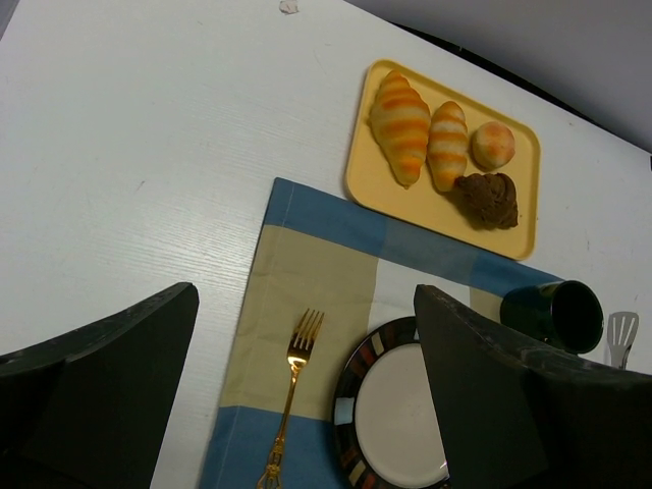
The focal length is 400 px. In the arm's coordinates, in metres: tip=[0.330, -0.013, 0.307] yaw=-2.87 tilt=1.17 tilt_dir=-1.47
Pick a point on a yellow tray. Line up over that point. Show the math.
Yellow tray: at (374, 188)
Where the gripper would land: (208, 330)
Offset right in the picture: about 0.192 m
Offset up in the picture: about 0.180 m
Picture right, in the arm's axes = (cos(yaw), sin(yaw)) = (cos(-2.87), sin(-2.87)) = (-0.963, -0.268)
Picture up, in the arm's axes = (-sin(yaw), cos(yaw)) = (0.268, -0.963)
Move = offset right * picture right + offset up * picture up = 0.192 * (-0.963, -0.268) + 0.180 * (0.268, -0.963) = (-0.137, -0.225) m
Goal = tip + move = (0.330, -0.013) + (-0.137, -0.225) = (0.193, -0.238) m
Length of the move = sqrt((-0.137)^2 + (-0.225)^2) = 0.263 m
Lined up to begin with (within 0.02 m)? 0.263 >= 0.02, so no
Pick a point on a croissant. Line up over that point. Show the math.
Croissant: at (399, 116)
Where the gripper would land: (208, 330)
Offset right in the picture: about 0.205 m
Offset up in the picture: about 0.260 m
Picture right, in the arm's axes = (cos(yaw), sin(yaw)) = (cos(-2.87), sin(-2.87)) = (-0.963, -0.268)
Picture up, in the arm's axes = (-sin(yaw), cos(yaw)) = (0.268, -0.963)
Move = offset right * picture right + offset up * picture up = 0.205 * (-0.963, -0.268) + 0.260 * (0.268, -0.963) = (-0.128, -0.305) m
Goal = tip + move = (0.330, -0.013) + (-0.128, -0.305) = (0.202, -0.318) m
Length of the move = sqrt((-0.128)^2 + (-0.305)^2) = 0.331 m
Lined up to begin with (within 0.02 m)? 0.331 >= 0.02, so no
